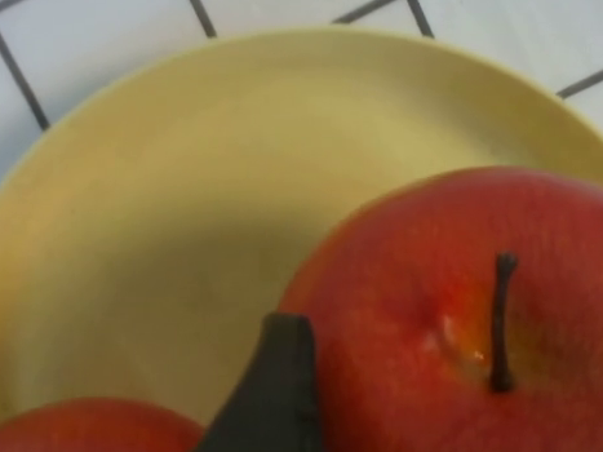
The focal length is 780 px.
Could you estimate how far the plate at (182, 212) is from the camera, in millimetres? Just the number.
202
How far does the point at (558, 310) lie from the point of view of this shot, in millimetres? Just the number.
101
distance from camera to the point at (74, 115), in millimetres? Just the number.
184
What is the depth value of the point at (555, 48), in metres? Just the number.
0.201
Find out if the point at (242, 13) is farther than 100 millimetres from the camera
yep
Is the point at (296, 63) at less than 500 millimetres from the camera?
yep
